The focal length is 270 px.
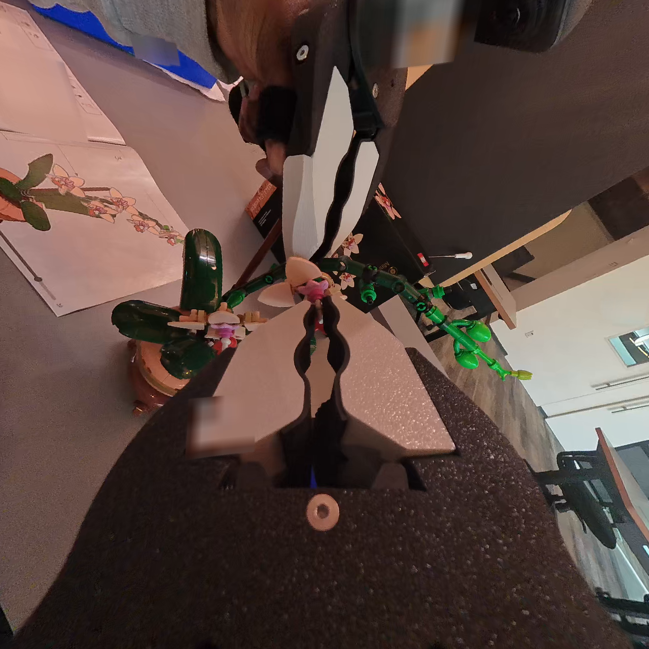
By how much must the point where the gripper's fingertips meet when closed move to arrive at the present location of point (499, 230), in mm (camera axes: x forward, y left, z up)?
(254, -257, 126)

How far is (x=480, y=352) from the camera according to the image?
134mm

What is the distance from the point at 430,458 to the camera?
6.2 centimetres

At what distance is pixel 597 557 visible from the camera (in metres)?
2.945

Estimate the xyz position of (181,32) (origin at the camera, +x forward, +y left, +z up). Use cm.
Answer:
(16.2, 8.5, 17.3)

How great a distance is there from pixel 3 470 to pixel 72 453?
0.107ft

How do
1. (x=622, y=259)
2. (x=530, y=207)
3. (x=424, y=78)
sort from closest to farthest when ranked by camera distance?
(x=530, y=207)
(x=424, y=78)
(x=622, y=259)

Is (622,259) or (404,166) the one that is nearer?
(404,166)

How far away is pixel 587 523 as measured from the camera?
1996mm

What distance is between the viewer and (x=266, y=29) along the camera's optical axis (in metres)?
0.133

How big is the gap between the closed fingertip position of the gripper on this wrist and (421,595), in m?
0.116

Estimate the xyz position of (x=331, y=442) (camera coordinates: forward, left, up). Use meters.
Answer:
(0.312, -0.008, -0.136)

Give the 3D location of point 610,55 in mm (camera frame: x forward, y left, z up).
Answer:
(333, -350, 328)

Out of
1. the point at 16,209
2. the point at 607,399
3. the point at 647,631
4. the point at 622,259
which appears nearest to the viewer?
the point at 16,209

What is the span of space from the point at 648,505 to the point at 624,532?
1.862 feet

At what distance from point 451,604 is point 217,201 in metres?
0.488

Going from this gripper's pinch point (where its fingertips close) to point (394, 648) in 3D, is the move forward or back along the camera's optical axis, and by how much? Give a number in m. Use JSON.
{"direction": "back", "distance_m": 0.107}

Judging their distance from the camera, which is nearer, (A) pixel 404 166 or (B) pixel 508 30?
(B) pixel 508 30

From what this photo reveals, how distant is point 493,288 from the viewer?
1.594 metres

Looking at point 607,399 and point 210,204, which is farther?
point 607,399

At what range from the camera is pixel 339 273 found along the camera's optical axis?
406mm

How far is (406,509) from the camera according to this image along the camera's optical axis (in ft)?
0.163

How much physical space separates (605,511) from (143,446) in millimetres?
3332

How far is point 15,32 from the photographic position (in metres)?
0.318

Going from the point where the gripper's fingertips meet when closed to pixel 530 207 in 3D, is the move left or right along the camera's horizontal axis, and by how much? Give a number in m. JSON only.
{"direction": "right", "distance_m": 0.289}

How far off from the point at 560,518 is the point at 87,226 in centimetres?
416.7

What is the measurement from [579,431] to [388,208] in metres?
5.401
